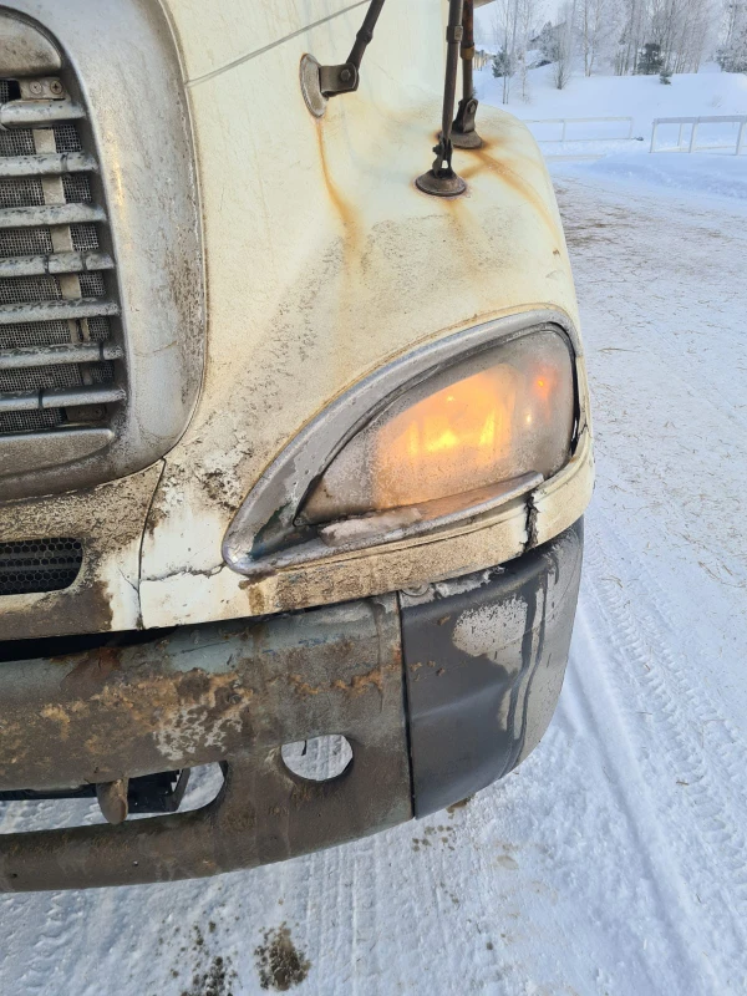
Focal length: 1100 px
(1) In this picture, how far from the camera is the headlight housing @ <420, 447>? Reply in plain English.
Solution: The depth of the headlight housing @ <420, 447> is 1.65 meters.
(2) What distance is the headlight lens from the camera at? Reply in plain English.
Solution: The distance between the lens and the headlight lens is 1.67 meters.
